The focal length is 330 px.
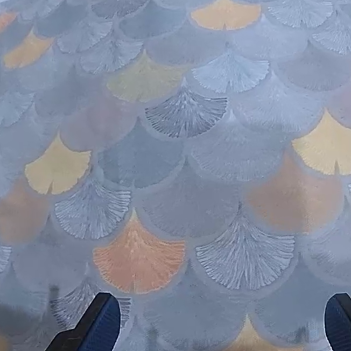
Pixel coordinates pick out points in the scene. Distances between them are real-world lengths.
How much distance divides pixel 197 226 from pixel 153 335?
71mm

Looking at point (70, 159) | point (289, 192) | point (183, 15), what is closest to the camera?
point (289, 192)

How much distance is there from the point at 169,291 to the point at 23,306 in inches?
4.20

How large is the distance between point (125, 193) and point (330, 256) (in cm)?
13.4

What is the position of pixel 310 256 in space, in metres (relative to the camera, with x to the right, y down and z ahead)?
(0.078, 0.046, 0.178)

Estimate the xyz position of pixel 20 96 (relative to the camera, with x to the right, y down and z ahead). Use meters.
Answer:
(-0.140, -0.073, 0.271)

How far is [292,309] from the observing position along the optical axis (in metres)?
0.17

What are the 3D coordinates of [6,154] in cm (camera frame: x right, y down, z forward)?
(-14.1, -2.0, 25.0)

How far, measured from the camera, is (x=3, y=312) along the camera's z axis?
201 mm

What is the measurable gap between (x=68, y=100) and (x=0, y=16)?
207 millimetres

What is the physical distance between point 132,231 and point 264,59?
0.16 meters

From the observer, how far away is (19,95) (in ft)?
0.89

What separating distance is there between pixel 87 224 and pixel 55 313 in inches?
2.49

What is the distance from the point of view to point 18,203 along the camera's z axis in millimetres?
230

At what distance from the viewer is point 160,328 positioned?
0.18 m

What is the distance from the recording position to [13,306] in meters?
0.20

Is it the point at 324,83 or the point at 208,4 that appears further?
the point at 208,4

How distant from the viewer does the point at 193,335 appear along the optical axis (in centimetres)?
17.4

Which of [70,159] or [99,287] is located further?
[70,159]

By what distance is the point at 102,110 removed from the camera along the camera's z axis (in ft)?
0.80

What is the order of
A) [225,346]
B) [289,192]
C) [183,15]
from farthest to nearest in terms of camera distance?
[183,15] → [289,192] → [225,346]

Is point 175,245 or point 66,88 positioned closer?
point 175,245

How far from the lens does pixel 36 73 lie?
277mm
